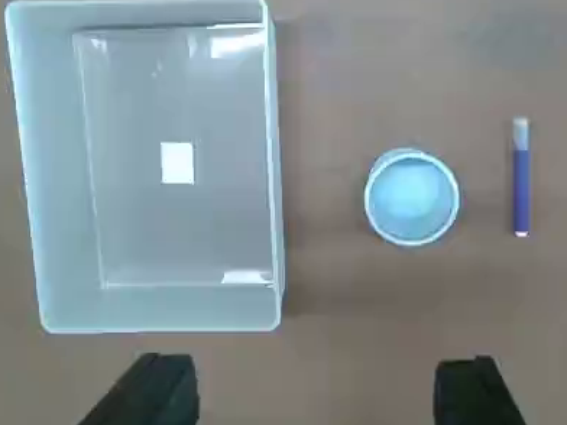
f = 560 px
Query: cup visible? Yes or no?
Result: Yes.
Query: Roughly how far is the spot at [327, 26] from the spot at [301, 35] in the actual scene in inches? Use a full sentence.
Result: The spot at [301, 35] lies at a distance from the spot at [327, 26] of about 1.2 inches.
Query: How far is the marker from where the picture was taken in inches? Use a full sentence. If it isn't there, say n/a.
Result: The marker lies at roughly 23.3 inches from the camera.
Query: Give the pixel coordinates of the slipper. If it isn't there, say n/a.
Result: n/a
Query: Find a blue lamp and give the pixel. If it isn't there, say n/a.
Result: n/a
